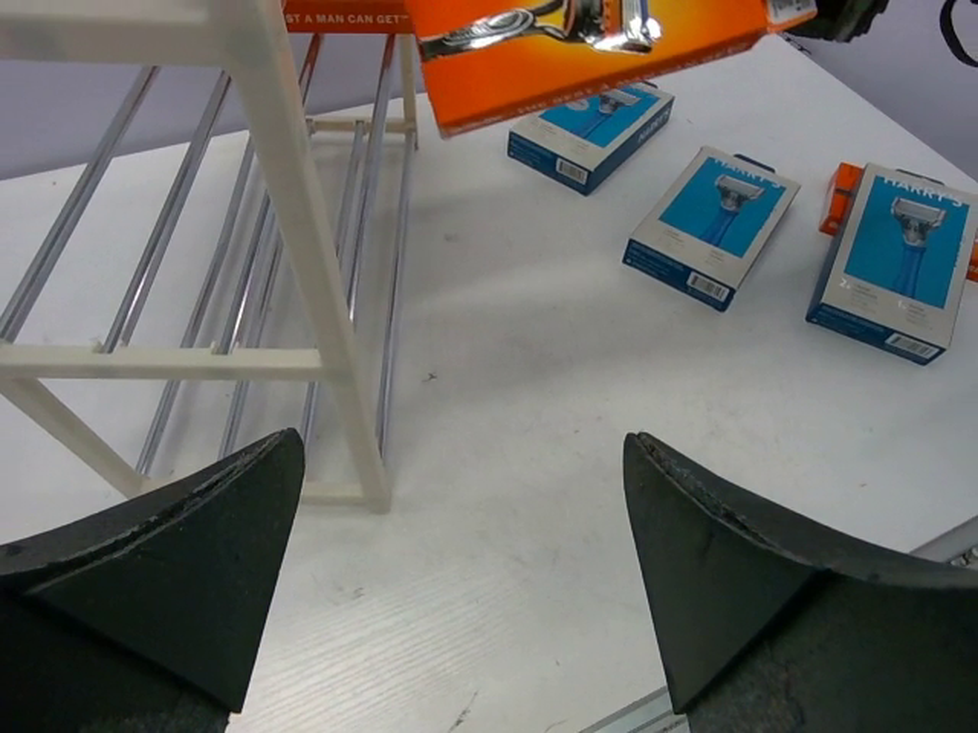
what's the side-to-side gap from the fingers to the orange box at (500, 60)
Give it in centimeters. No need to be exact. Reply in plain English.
The side offset from the fingertips to the orange box at (500, 60) works out to 1 cm to the right.

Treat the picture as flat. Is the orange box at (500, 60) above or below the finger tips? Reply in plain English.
In the picture, the orange box at (500, 60) is above the finger tips.

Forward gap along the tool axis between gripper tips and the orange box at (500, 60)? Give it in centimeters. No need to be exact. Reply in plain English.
The axial distance from the jaws to the orange box at (500, 60) is 24 cm.

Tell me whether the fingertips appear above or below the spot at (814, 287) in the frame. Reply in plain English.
The fingertips appear below the spot at (814, 287) in the frame.

